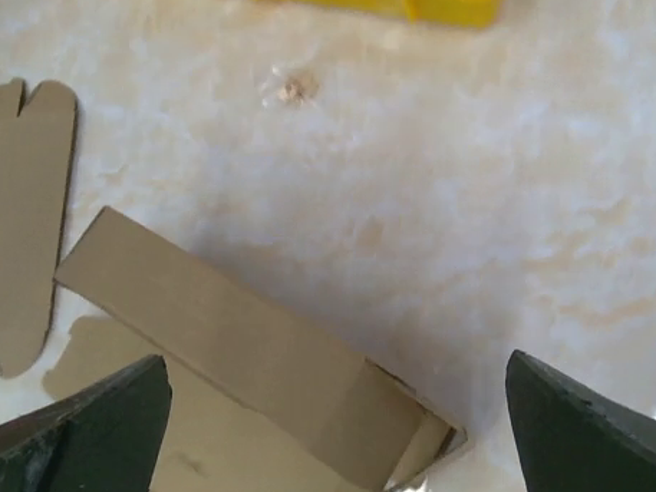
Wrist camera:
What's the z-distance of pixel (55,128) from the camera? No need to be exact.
46 cm.

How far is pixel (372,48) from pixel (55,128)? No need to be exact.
26 cm.

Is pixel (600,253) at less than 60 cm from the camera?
Yes.

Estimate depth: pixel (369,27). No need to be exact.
39 cm.

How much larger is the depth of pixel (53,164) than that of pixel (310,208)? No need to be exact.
8 cm.

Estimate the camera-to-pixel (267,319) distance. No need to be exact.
26 cm.

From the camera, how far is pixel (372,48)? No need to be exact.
39 cm.

